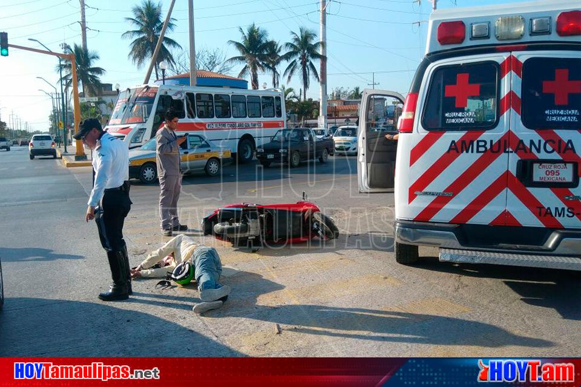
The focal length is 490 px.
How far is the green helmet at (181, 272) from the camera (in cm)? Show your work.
Edge pixels: (182, 262), (182, 285)
Physical size ≈ 25.7 cm
Size in the image = 285 - 262 = 23 px
Depth = focal length * physical size / size in the image = 490 * 25.7 / 23 = 547.5 cm
